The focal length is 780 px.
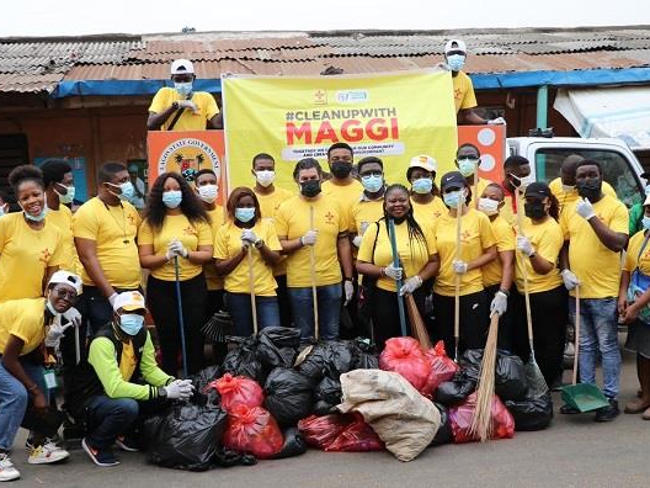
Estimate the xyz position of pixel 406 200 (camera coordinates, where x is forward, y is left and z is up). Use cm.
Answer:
(582, -61, 33)

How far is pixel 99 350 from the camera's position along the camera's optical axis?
494 centimetres

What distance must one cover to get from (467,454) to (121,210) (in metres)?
3.00

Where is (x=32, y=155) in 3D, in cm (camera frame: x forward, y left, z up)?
(1141, 421, 127)

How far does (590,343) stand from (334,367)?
1.90 metres

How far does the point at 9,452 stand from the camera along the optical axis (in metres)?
5.00

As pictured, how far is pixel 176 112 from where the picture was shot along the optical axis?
23.9ft

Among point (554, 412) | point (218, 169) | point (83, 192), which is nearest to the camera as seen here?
point (554, 412)

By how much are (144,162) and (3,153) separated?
2005 millimetres

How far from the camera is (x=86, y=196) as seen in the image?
11.5 meters

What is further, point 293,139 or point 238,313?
point 293,139

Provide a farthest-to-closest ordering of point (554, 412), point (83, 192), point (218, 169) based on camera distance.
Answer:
point (83, 192) > point (218, 169) > point (554, 412)

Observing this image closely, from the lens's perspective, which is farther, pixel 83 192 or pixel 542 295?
pixel 83 192

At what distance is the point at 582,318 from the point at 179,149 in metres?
3.75

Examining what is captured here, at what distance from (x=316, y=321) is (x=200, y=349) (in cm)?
95

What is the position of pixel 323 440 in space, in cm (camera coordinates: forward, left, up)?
(528, 1, -132)

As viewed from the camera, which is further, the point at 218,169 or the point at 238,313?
the point at 218,169

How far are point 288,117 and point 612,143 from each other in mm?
3157

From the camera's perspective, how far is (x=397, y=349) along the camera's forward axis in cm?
555

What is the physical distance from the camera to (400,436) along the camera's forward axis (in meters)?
4.98

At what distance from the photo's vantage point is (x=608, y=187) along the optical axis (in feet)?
19.6

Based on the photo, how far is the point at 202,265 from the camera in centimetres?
610

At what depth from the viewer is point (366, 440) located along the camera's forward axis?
518cm
